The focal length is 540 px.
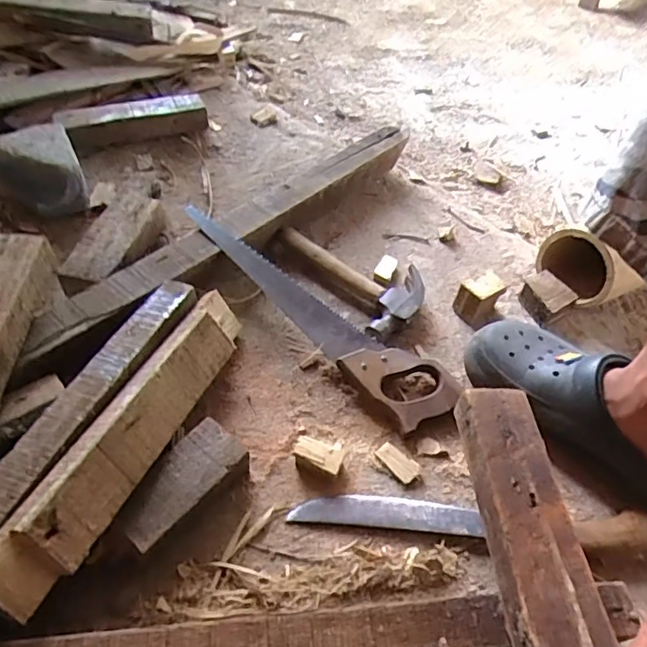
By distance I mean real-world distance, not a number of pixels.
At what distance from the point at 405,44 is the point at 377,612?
1.416 m

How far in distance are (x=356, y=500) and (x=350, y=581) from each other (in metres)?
0.077

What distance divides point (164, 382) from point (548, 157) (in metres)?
0.948

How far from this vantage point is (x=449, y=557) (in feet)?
1.672

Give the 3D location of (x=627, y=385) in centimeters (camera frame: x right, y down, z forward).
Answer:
(29.3, 6.0, 52.3)

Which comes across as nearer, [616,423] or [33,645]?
[33,645]

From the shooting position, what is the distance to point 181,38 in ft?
3.425

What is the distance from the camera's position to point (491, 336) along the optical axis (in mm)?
639

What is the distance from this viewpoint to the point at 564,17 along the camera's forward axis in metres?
1.867

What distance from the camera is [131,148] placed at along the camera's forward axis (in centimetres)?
85.1

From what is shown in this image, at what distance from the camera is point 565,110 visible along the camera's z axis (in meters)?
1.282

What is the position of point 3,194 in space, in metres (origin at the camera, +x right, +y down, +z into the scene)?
(-0.442, -0.179, 0.750)

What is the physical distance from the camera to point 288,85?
1.140 meters

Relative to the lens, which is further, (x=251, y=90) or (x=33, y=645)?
(x=251, y=90)

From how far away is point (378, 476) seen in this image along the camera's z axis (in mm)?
562

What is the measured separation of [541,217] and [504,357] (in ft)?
1.493

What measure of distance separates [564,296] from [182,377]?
500mm

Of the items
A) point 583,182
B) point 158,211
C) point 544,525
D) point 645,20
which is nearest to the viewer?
point 544,525

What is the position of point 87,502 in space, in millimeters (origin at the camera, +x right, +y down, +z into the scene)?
(-189, 143, 435)

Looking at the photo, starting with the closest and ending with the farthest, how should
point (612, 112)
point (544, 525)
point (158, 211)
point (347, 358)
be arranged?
point (544, 525) → point (347, 358) → point (158, 211) → point (612, 112)

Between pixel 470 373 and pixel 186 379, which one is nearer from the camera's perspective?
pixel 186 379

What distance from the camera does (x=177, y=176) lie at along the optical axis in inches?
33.21

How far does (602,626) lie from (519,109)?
3.807 feet
